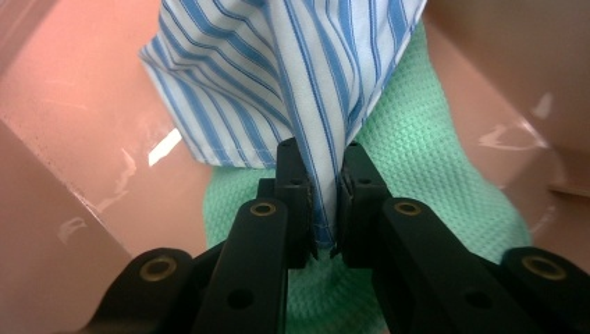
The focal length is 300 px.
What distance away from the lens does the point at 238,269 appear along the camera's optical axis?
5.7 centimetres

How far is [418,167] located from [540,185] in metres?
0.071

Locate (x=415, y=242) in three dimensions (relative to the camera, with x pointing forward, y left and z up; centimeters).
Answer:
(6.3, -2.5, -1.6)

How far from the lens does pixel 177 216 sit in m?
0.148

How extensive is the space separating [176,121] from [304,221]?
0.244 ft

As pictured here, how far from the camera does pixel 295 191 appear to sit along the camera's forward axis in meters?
0.082

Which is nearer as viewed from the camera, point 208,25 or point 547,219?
point 208,25

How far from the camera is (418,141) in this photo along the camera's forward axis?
0.354ft

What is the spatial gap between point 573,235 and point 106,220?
0.699ft

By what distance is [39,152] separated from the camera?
152 millimetres

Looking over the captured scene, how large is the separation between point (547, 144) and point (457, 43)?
5.9 cm

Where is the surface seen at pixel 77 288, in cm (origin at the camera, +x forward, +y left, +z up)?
(12.4, 9.0, -5.0)

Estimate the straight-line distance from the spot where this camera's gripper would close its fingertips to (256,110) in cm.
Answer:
2.7

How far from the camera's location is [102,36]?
14.3cm

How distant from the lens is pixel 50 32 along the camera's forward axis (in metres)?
0.145

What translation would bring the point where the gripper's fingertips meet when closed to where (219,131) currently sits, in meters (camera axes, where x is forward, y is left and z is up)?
(0.014, 0.035, 0.010)

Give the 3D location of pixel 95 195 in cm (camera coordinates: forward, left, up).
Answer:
(15.1, 10.1, -1.4)

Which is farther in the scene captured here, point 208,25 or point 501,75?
point 501,75

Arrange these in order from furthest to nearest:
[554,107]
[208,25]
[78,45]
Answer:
[78,45] → [554,107] → [208,25]

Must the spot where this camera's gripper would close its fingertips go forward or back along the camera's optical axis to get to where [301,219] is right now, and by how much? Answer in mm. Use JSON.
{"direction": "back", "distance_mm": 24}

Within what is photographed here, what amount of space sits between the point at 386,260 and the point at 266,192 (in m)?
0.039

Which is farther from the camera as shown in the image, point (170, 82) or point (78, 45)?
point (78, 45)

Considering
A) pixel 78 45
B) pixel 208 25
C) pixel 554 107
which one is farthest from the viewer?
pixel 78 45

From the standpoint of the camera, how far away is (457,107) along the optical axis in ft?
0.442

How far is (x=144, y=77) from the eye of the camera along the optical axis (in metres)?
0.143

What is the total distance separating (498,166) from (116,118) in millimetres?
181

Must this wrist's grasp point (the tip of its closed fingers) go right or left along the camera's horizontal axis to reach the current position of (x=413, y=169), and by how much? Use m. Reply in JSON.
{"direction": "right", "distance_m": 0.038}
